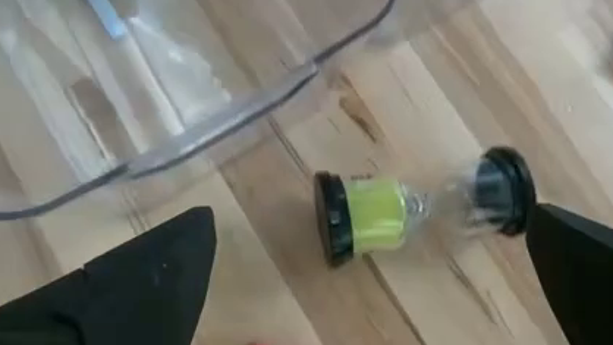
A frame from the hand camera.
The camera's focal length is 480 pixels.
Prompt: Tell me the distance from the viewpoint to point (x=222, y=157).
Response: around 25.4 centimetres

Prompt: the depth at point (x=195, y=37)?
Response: around 26.6 centimetres

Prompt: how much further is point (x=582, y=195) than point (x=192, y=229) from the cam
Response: around 17.1 centimetres

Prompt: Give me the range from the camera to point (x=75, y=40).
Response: around 26.1 centimetres

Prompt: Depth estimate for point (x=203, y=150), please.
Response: around 25.4 centimetres

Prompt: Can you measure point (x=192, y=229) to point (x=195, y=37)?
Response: around 19.8 centimetres

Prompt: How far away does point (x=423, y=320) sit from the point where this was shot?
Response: around 24.5 centimetres

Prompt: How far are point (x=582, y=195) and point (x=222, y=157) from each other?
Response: around 20.5 centimetres

